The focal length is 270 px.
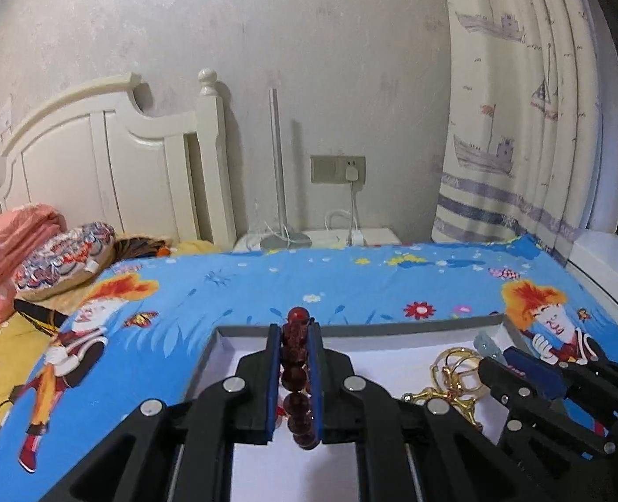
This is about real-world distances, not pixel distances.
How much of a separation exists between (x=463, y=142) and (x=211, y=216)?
765 mm

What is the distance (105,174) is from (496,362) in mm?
1114

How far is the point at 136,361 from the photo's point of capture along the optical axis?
0.217 m

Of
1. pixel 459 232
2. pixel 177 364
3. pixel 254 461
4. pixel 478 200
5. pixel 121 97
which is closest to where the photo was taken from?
pixel 254 461

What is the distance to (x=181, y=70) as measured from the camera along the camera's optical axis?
66.9 cm

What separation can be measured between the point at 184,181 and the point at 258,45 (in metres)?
0.501

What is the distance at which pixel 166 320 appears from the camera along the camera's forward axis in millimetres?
272

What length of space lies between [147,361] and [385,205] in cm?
83.8

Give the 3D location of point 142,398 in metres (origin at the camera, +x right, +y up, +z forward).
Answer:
(-0.145, -0.128, 0.179)

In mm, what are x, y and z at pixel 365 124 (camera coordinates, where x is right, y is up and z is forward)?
(181, 401, 779)

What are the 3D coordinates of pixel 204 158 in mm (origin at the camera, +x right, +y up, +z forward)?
(-313, 285, 744)

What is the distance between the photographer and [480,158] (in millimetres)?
517

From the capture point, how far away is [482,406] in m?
0.162

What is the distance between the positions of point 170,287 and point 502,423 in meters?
0.401

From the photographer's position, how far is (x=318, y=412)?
0.220 ft

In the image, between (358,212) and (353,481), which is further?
(358,212)

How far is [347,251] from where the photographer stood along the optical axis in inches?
16.38

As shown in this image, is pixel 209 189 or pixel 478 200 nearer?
pixel 478 200

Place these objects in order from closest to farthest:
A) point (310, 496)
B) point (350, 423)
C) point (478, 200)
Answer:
point (350, 423) < point (310, 496) < point (478, 200)

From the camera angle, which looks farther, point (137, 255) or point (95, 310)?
point (137, 255)

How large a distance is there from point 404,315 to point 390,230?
654 millimetres

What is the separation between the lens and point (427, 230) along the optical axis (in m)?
0.937

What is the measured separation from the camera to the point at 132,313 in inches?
10.95
